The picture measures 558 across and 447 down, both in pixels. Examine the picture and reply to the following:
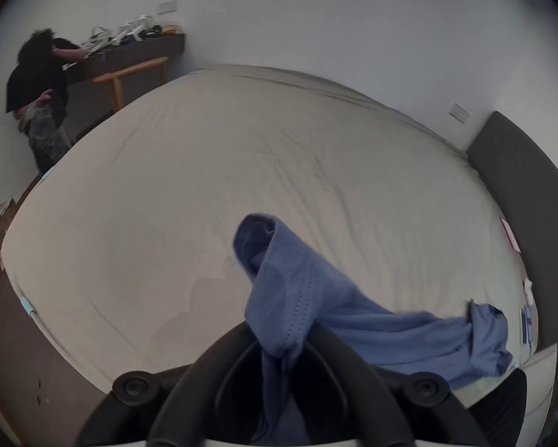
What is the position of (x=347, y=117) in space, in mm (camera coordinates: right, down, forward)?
(266, -412, 653)

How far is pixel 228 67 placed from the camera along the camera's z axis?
90.1 cm

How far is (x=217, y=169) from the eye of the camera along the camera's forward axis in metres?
0.350

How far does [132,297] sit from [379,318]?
0.326m

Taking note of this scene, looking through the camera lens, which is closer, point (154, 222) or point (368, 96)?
point (154, 222)

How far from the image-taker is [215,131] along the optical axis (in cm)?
43.0

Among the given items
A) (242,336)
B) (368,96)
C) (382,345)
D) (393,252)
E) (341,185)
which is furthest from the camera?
(368,96)

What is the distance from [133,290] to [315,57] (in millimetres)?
1352

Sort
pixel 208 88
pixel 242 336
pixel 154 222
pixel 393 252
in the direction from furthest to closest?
1. pixel 208 88
2. pixel 393 252
3. pixel 154 222
4. pixel 242 336

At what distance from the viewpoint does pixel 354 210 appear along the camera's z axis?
13.79 inches

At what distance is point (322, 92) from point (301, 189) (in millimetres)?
763

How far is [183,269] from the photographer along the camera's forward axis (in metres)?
0.234

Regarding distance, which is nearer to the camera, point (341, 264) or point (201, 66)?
point (341, 264)

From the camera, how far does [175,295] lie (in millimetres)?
212

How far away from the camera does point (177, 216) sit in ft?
0.908

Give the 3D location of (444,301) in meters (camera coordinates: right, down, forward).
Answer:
(0.319, 0.150, 0.264)

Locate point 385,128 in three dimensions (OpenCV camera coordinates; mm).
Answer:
(461, -413, 696)

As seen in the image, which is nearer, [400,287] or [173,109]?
[400,287]

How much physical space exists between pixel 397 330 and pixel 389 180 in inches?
14.39

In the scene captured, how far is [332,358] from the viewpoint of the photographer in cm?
6.1

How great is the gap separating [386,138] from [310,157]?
421 mm

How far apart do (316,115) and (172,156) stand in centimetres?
48.3

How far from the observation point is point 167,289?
0.699 ft
